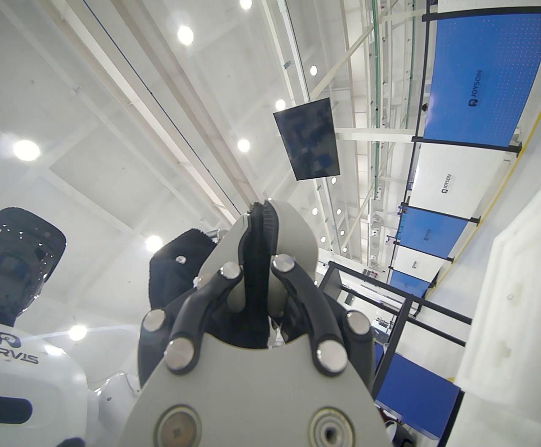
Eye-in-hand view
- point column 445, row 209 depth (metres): 3.37
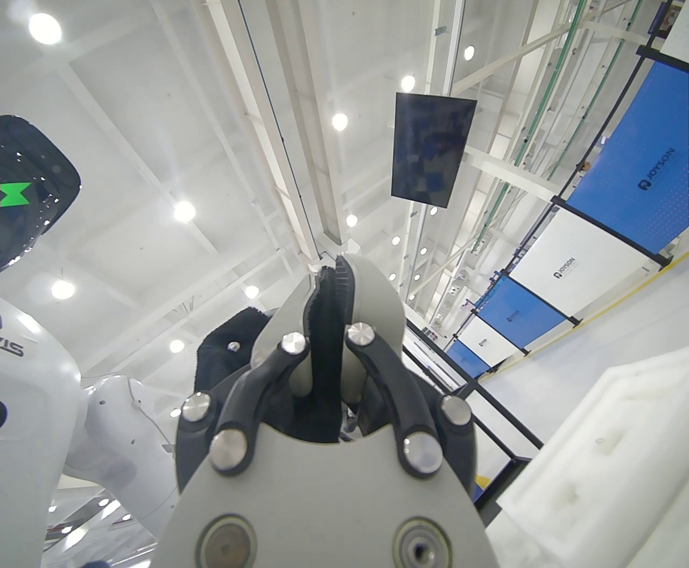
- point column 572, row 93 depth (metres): 4.22
